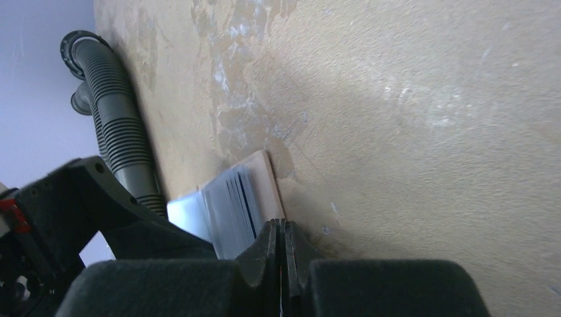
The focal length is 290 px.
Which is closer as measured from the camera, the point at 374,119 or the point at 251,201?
the point at 374,119

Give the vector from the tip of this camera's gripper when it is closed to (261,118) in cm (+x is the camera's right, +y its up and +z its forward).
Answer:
(-1.1, 6.1, 1.8)

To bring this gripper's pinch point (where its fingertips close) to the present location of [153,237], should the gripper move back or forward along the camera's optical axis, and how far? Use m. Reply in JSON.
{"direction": "forward", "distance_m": 0.047}

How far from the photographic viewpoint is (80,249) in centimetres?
17.5

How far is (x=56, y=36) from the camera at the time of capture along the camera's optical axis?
55.5 cm

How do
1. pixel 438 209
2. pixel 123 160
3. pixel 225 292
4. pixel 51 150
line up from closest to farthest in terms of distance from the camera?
pixel 225 292 → pixel 438 209 → pixel 123 160 → pixel 51 150

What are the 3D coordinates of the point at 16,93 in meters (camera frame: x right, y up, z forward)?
(-0.531, 0.135, 0.561)

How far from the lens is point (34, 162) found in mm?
633

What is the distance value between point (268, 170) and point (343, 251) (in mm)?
59

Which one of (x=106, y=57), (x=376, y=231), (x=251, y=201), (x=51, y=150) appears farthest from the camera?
(x=51, y=150)

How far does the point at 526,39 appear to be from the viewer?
0.232 ft

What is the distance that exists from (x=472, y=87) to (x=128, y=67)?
430mm

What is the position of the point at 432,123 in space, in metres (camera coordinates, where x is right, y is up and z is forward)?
(0.047, 0.012, 0.091)

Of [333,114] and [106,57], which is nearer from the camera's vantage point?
[333,114]

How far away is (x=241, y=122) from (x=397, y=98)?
10.6cm

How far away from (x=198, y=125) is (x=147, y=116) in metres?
0.152

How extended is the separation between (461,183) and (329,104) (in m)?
0.060

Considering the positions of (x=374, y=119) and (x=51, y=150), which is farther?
(x=51, y=150)

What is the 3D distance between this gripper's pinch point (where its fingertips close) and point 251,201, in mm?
33

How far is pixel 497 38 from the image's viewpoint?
7.5cm

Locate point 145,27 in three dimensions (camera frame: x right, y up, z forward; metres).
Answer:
(-0.152, 0.146, 0.309)

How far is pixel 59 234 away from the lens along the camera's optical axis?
0.163m

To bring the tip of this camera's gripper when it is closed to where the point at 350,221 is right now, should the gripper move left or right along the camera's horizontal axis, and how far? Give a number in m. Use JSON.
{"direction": "right", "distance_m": 0.030}

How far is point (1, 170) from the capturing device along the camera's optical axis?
1.984 ft

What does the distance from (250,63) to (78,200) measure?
141 mm

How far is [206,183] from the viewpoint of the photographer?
0.238 meters

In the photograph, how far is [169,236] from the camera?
0.194m
